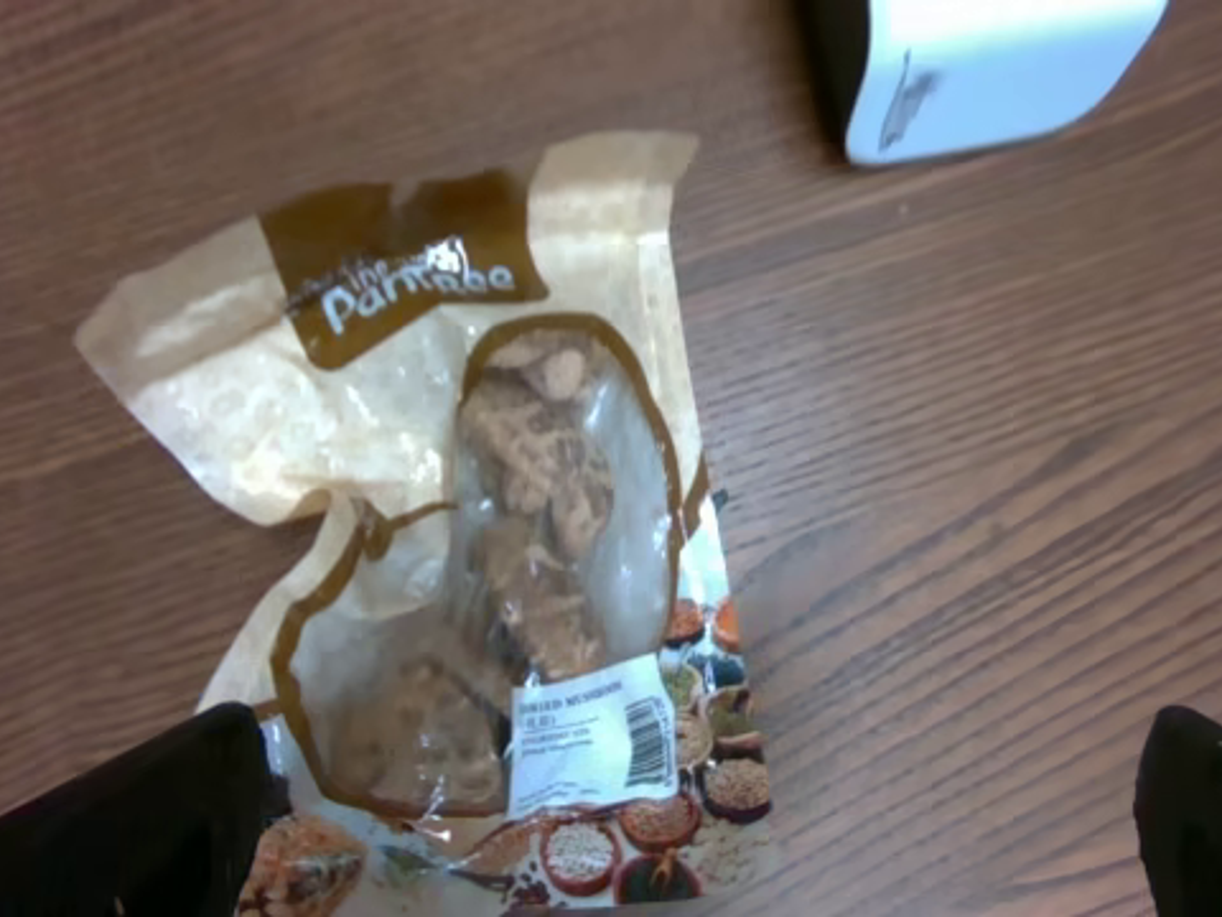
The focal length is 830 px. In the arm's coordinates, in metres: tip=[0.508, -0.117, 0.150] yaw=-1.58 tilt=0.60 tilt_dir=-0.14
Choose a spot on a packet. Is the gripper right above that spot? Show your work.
Packet: pixel (395, 360)
Going straight down, the gripper lands at: (640, 653)
Error right in the image ≈ -0.067 m
Error up in the image ≈ 0.075 m
Image right, in the arm's axes = (cos(yaw), sin(yaw)) = (cos(-1.58), sin(-1.58)) = (-0.009, -1.000)
Image up, in the arm's axes = (-sin(yaw), cos(yaw)) = (1.000, -0.009)
Move = error right * image right + error up * image up = -0.067 * (-0.009, -1.000) + 0.075 * (1.000, -0.009) = (0.076, 0.066) m
Target = tip + move = (0.508, -0.117) + (0.076, 0.066) = (0.584, -0.051) m
Distance to move = sqrt(0.076^2 + 0.066^2) = 0.101 m
Lined up (within 0.02 m)? 0.101 >= 0.02, so no
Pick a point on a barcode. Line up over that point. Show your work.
Barcode: pixel (645, 724)
Going straight down, the gripper lands at: (640, 653)
Error right in the image ≈ 0.002 m
Error up in the image ≈ -0.018 m
Image right, in the arm's axes = (cos(yaw), sin(yaw)) = (cos(-1.58), sin(-1.58)) = (-0.009, -1.000)
Image up, in the arm's axes = (-sin(yaw), cos(yaw)) = (1.000, -0.009)
Move = error right * image right + error up * image up = 0.002 * (-0.009, -1.000) + (-0.018) * (1.000, -0.009) = (-0.018, -0.002) m
Target = tip + move = (0.508, -0.117) + (-0.018, -0.002) = (0.490, -0.119) m
Distance to move = sqrt((-0.018)^2 + (-0.002)^2) = 0.018 m
Lined up before moving (within 0.02 m)? 0.018 < 0.02, so yes
